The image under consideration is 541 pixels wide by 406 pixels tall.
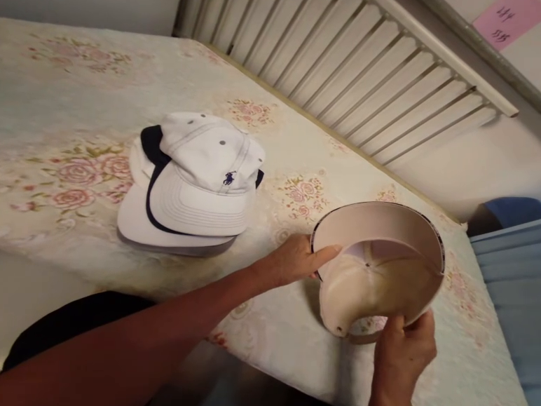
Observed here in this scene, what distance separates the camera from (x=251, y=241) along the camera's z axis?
421 millimetres

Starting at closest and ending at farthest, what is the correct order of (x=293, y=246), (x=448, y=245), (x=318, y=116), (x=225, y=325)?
(x=293, y=246), (x=225, y=325), (x=448, y=245), (x=318, y=116)

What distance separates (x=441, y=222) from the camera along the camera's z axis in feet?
2.818

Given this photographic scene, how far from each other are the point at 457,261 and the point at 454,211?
1.523 feet

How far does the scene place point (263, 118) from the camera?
690 mm

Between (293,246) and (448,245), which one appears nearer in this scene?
(293,246)

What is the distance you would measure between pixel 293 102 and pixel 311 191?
2.014ft

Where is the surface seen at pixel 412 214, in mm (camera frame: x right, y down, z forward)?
(165, 20, 239)

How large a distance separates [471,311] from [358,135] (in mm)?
875

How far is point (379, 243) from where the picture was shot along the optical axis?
14.92 inches

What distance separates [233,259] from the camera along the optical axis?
39.3 centimetres

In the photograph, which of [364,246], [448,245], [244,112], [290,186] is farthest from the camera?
[448,245]

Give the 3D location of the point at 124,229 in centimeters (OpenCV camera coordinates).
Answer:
(-18.0, 4.2, 33.6)

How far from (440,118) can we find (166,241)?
0.954m

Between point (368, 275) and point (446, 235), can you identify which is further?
point (446, 235)

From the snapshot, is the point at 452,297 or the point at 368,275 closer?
the point at 368,275

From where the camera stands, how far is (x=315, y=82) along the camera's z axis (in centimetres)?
81.1

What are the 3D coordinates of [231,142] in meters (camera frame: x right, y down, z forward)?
(-0.053, -0.114, 0.328)

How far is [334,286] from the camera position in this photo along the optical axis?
0.412m

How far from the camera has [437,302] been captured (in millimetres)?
543

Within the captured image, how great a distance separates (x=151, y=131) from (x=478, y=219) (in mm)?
1352

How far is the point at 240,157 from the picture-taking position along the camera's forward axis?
0.331 meters

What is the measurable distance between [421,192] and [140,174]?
1.080m
